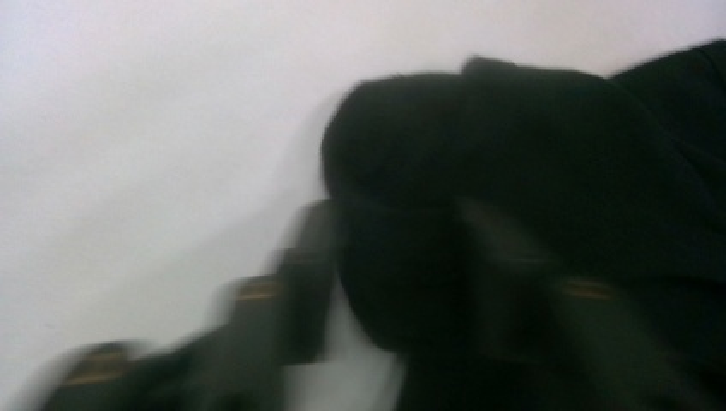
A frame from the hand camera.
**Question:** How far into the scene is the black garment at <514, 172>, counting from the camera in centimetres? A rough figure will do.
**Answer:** 13 centimetres.

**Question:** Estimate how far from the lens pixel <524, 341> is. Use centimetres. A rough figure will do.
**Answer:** 7 centimetres.

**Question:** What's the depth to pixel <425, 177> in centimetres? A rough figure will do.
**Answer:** 11 centimetres.

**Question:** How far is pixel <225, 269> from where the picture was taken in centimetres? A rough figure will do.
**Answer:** 11 centimetres.

